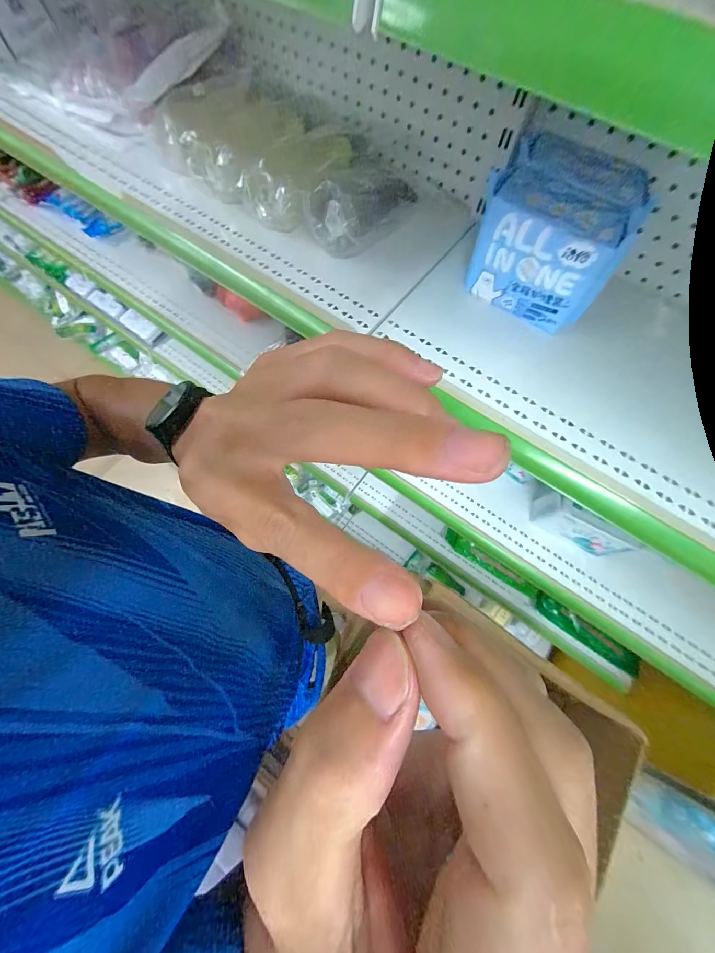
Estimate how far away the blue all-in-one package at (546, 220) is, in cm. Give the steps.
Edge pixels: (594, 148), (511, 315)
True span ~ 24.3 cm
Span in the image = sqrt((594 - 511)**2 + (315 - 148)**2) = 186 px
Focal length ~ 330 px
Distance = focal length * true span / span in the image = 330 * 24.3 / 186 = 43.1 cm
